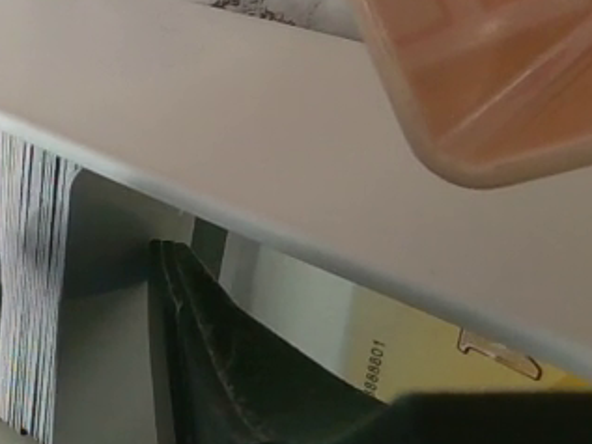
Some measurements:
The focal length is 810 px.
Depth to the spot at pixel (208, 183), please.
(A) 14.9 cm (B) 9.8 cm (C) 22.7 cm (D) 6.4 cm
B

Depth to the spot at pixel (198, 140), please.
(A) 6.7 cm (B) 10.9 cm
B

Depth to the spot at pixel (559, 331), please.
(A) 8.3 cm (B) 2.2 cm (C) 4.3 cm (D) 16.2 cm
A

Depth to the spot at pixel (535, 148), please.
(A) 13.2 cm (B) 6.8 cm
B

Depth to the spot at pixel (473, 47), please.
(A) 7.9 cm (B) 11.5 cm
A

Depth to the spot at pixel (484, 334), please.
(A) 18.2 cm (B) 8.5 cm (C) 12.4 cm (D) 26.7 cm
B

